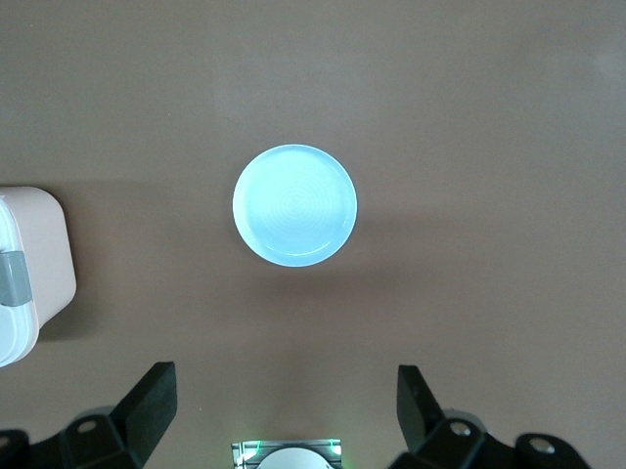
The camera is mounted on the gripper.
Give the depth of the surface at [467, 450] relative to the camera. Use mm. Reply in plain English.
The camera sees the surface at [467, 450] at a depth of 96mm.
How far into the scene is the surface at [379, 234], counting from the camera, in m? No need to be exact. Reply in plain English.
Seen from the camera, the surface at [379, 234] lies at a depth of 0.60m.
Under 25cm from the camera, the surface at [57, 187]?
No
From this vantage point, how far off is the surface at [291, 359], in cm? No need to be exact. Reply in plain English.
The depth of the surface at [291, 359] is 64cm.
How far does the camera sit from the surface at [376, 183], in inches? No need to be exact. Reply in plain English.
From where the picture was taken, the surface at [376, 183] is about 23in away.
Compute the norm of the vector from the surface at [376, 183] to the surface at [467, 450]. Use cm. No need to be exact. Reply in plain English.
The straight-line distance between the surface at [376, 183] and the surface at [467, 450] is 50cm.
